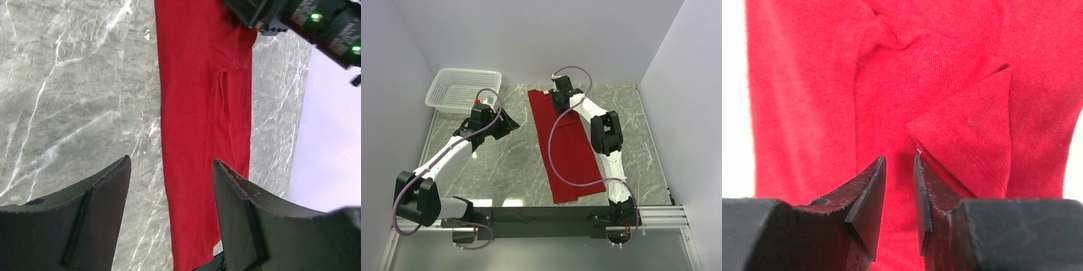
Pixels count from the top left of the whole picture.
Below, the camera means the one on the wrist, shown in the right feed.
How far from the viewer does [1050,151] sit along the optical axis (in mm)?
157

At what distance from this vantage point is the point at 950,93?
0.518 feet

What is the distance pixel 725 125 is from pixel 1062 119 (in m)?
0.260

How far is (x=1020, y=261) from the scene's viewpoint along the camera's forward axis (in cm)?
2.8

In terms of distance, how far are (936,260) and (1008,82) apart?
131 millimetres

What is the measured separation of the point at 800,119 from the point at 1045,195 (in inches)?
7.38

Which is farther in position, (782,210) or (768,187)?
(768,187)

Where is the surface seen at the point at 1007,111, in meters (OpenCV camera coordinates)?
(0.070, -0.016, 0.154)

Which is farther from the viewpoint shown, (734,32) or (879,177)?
(734,32)

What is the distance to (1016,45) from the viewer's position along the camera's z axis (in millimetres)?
149

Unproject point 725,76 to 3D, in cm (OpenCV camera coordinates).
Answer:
(-14.4, -4.6, 17.4)

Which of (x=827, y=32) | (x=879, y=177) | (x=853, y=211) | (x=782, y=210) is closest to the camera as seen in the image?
(x=782, y=210)

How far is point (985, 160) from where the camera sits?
15.4cm

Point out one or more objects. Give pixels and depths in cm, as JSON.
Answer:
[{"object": "red cloth", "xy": [806, 101], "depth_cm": 15.4}]

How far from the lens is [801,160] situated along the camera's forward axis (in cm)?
16.5

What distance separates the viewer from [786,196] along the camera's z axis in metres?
0.170

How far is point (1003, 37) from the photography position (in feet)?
0.492

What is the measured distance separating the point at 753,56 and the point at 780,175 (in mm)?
91
